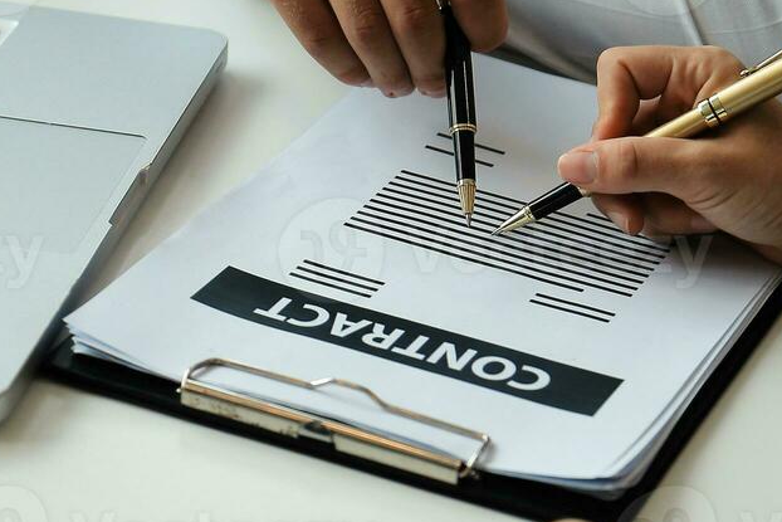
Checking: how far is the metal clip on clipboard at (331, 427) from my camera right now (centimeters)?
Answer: 65.3 centimeters
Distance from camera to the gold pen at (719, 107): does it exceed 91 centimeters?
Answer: No
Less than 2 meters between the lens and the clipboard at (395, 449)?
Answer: Yes
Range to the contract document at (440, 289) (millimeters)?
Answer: 705 millimeters
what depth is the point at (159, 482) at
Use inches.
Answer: 25.6 inches
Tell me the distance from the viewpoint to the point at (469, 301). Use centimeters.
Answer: 70.2 centimeters
